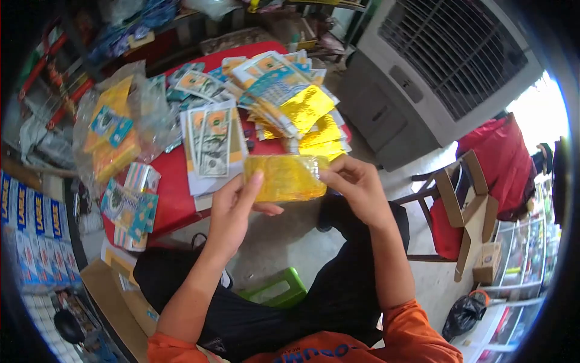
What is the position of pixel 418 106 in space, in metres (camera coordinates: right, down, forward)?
(0.510, -0.286, 0.522)

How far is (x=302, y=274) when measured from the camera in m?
0.76

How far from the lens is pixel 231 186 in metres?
0.26

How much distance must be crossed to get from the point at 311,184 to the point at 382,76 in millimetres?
654

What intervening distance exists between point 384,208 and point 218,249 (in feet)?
0.81

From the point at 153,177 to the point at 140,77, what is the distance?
284mm

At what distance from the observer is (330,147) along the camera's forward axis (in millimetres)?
366

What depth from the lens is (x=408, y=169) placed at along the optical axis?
3.377 ft

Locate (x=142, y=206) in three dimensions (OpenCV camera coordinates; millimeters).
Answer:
(-220, 38, 228)

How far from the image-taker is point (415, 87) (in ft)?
1.60

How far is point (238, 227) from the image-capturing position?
0.24 m

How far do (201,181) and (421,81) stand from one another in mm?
747

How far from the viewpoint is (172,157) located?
34.0cm

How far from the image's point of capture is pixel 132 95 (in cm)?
29.9

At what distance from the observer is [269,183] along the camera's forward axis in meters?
0.27

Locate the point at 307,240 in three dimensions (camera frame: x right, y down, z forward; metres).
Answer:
(0.107, 0.259, 0.808)
